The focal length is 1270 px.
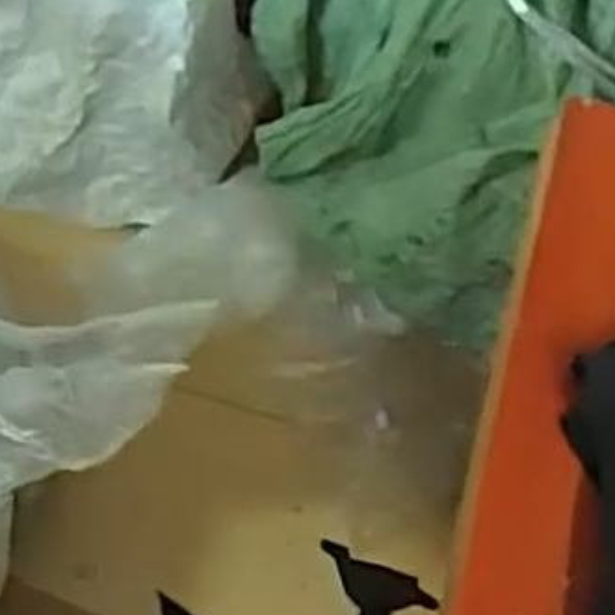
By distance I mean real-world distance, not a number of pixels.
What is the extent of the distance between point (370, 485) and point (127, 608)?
0.33 m

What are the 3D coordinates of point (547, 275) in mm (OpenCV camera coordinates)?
(128, -17, 692)

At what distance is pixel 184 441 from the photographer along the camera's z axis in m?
1.57

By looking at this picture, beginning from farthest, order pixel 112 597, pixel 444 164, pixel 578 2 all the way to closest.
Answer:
pixel 112 597, pixel 444 164, pixel 578 2

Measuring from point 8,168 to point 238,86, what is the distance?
30.3cm

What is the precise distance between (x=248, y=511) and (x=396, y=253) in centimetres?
38.5

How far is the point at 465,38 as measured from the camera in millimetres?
1283

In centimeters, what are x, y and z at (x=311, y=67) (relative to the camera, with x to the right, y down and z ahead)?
(0.3, -26.4, 140.9)

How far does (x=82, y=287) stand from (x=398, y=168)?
44.7 cm

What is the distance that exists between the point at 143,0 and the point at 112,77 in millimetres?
163

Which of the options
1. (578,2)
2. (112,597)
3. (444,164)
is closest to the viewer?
(578,2)

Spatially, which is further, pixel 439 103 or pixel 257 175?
pixel 257 175

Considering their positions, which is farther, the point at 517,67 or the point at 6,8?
the point at 6,8

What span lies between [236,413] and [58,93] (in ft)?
1.47

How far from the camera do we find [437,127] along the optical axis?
4.445ft

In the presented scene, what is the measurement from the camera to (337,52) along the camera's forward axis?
1.38 metres

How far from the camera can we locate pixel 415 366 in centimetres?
157.0

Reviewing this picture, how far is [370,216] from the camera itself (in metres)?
1.42

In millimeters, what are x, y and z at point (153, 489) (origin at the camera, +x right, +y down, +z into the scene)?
(-190, 224, 1555)

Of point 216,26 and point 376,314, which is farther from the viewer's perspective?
point 376,314

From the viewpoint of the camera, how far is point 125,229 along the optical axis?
1583 mm

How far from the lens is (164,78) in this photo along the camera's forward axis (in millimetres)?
1437

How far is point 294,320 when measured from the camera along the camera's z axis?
5.144 ft
